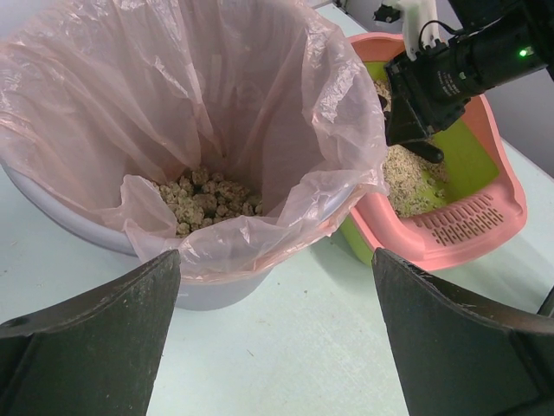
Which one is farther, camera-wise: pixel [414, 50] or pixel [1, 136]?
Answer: Pixel [414, 50]
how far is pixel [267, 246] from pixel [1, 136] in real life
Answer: 157 millimeters
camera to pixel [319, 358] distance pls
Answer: 415 millimeters
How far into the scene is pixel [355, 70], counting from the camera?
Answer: 255 millimeters
